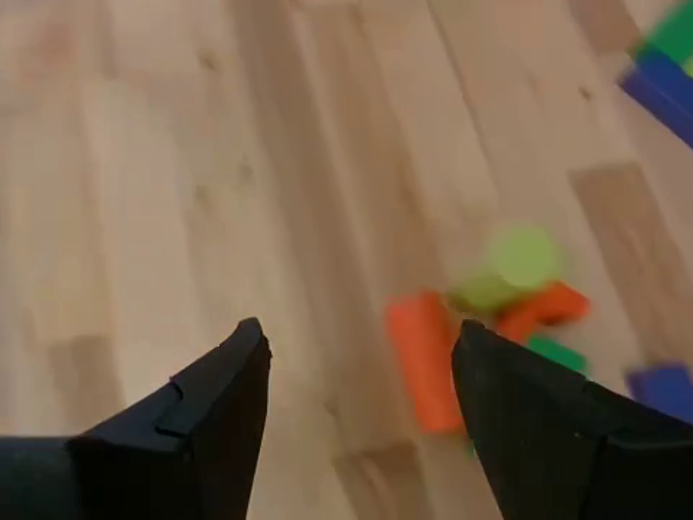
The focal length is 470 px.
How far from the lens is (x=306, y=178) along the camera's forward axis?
0.856 ft

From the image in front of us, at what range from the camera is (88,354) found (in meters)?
0.220

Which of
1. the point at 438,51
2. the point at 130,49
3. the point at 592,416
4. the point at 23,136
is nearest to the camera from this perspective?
the point at 592,416

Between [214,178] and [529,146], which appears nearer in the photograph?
[214,178]

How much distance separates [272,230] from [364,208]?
0.052 m

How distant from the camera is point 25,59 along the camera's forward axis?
26.2 cm

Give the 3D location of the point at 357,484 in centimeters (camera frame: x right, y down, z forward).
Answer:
(0.5, 10.5, 21.8)

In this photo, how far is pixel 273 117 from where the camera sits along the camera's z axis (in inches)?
10.61

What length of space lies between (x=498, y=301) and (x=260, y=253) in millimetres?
120

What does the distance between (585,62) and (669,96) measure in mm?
52

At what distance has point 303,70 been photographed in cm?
28.1

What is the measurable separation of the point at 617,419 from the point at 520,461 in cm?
2.0

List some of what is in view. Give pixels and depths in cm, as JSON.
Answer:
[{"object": "yellow-green cylinder", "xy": [521, 257], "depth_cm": 19.8}, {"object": "red bar", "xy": [425, 364], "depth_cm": 21.2}]

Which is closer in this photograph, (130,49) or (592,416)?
(592,416)

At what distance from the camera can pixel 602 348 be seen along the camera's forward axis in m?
0.252

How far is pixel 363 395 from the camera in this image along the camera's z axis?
23.0 cm

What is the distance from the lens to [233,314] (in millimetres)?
234

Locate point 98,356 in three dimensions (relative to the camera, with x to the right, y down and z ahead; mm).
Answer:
(-121, 47, 220)
